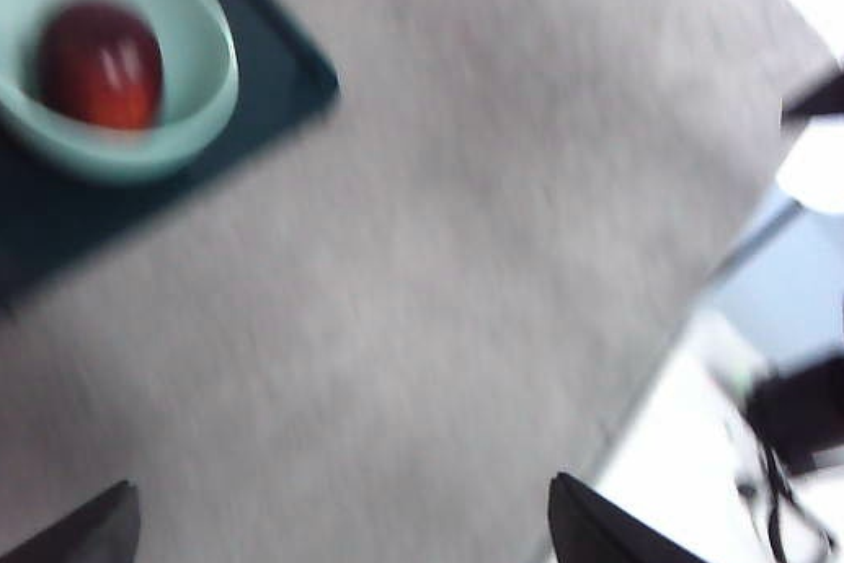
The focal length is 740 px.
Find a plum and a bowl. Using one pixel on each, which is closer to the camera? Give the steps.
Plum: at (102, 66), depth: about 33.8 cm
Bowl: at (198, 43), depth: about 38.6 cm
Depths: 33.8 < 38.6
Closer to the camera: plum
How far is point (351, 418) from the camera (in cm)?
38.1
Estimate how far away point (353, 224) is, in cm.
43.2
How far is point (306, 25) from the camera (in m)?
0.482
